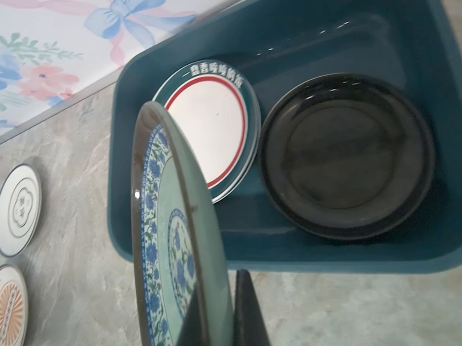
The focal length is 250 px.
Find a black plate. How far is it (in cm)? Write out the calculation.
Location: (348, 157)
Edge pixels: (334, 74), (360, 239)
Size in the image = sqrt((360 - 334)^2 + (239 - 74)^2) = 167 px
True size ≈ 14.8 cm
Distance from the camera = focal length * true size / size in the image = 250 * 14.8 / 167 = 22.2 cm
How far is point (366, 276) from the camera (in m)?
0.236
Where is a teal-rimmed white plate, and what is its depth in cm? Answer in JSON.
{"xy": [207, 130], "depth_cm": 32.1}
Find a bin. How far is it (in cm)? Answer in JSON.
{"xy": [457, 114], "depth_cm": 17.4}
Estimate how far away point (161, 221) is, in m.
0.165
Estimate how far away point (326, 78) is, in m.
0.260
